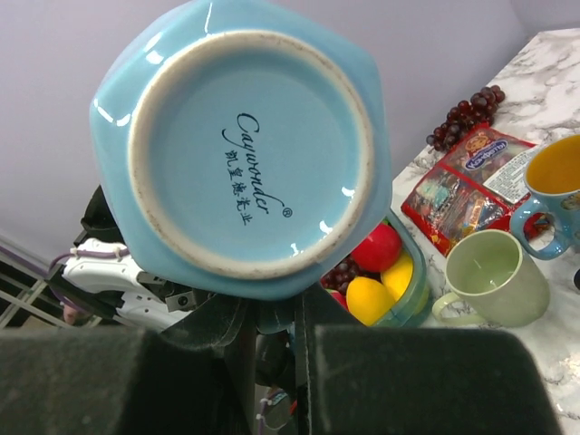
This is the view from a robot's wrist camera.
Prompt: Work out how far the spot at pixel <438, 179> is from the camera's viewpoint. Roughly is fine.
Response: approximately 61 cm

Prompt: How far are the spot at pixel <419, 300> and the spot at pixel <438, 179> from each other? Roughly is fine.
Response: approximately 25 cm

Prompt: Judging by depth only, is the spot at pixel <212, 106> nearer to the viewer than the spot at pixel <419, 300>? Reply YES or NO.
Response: YES

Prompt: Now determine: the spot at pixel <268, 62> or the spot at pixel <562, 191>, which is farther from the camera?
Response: the spot at pixel <562, 191>

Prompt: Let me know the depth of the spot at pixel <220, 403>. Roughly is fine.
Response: approximately 6 cm

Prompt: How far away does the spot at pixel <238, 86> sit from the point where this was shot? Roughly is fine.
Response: approximately 6 cm

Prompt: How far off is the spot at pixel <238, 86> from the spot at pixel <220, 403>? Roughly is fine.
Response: approximately 6 cm

